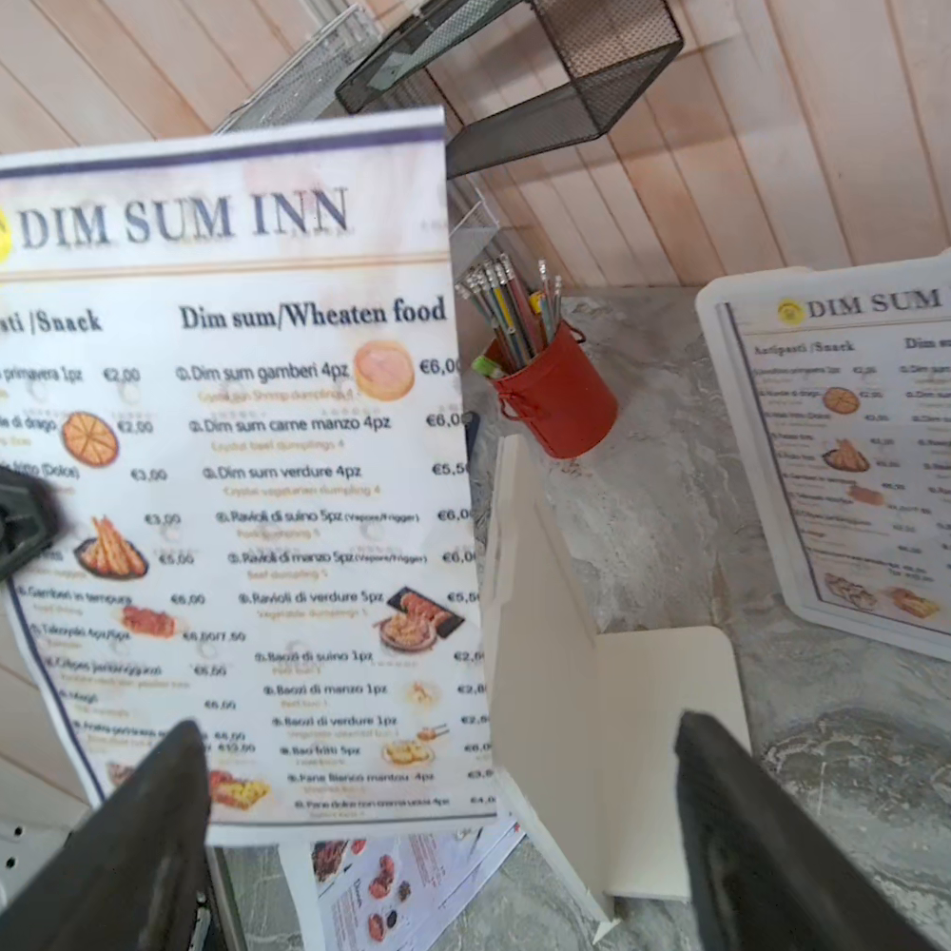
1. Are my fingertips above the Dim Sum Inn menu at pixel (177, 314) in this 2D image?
no
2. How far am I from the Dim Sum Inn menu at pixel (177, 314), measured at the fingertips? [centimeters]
approximately 10.2 cm
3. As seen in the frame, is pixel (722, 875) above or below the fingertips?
below
